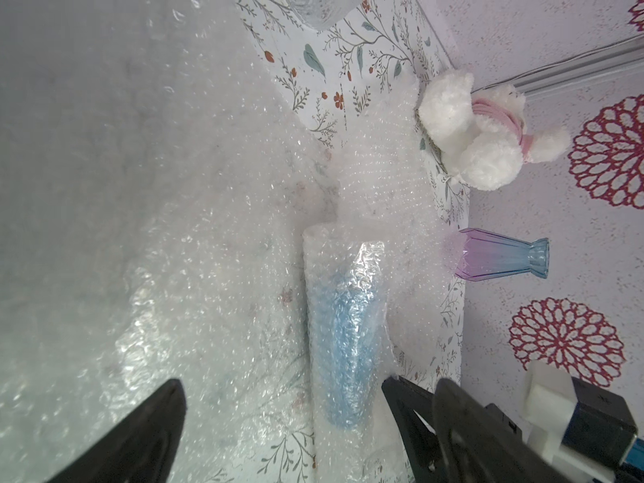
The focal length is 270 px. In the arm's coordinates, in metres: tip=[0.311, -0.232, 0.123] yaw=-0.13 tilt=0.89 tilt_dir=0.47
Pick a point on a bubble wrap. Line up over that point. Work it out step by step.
Bubble wrap: pixel (346, 252)
Where the gripper would land: (187, 321)
Offset right in the picture ≈ 0.103 m
Offset up in the picture ≈ 0.039 m
Picture right, in the arm's axes = (cos(yaw), sin(yaw)) = (cos(-0.13), sin(-0.13)) = (0.992, -0.130)
Picture up, in the arm's axes = (-sin(yaw), cos(yaw)) = (0.130, 0.992)
Move = offset right · picture right + offset up · picture up = 0.103 · (0.992, -0.130) + 0.039 · (0.130, 0.992) = (0.107, 0.025) m
Goal = tip + move = (0.311, -0.232) + (0.107, 0.025) = (0.418, -0.207) m
Length of the move = √(0.107² + 0.025²) = 0.110 m
Lined up before moving (within 0.02 m)? 0.110 ≥ 0.02, so no
